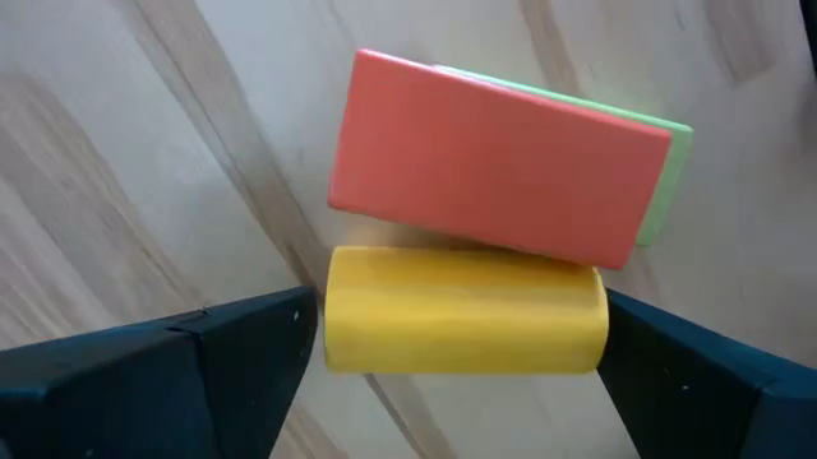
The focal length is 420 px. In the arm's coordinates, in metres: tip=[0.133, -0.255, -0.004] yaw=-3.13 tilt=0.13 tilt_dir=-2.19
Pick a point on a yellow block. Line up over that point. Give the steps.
Yellow block: pixel (466, 313)
Where the gripper would land: (450, 305)
Gap right in the image ≈ -0.001 m
Gap up in the image ≈ 0.009 m
Image right, in the arm's axes = (cos(yaw), sin(yaw)) = (cos(-3.13), sin(-3.13)) = (-1.000, -0.012)
Image up, in the arm's axes = (-sin(yaw), cos(yaw)) = (0.012, -1.000)
Move = gap right × image right + gap up × image up = -0.001 × (-1.000, -0.012) + 0.009 × (0.012, -1.000) = (0.001, -0.009) m
Target = tip + move = (0.133, -0.255) + (0.001, -0.009) = (0.134, -0.264) m
Length of the move = √(0.001² + (-0.009)²) = 0.009 m
Lined up before the move (within 0.02 m)? 0.009 < 0.02, so yes
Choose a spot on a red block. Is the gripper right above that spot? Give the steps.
Red block: pixel (498, 172)
Where the gripper would land: (450, 305)
Gap right in the image ≈ 0.004 m
Gap up in the image ≈ 0.037 m
Image right, in the arm's axes = (cos(yaw), sin(yaw)) = (cos(-3.13), sin(-3.13)) = (-1.000, -0.012)
Image up, in the arm's axes = (-sin(yaw), cos(yaw)) = (0.012, -1.000)
Move = gap right × image right + gap up × image up = 0.004 × (-1.000, -0.012) + 0.037 × (0.012, -1.000) = (-0.004, -0.037) m
Target = tip + move = (0.133, -0.255) + (-0.004, -0.037) = (0.129, -0.292) m
Length of the move = √((-0.004)² + (-0.037)²) = 0.037 m
Lined up (within 0.02 m)? 0.037 ≥ 0.02, so no
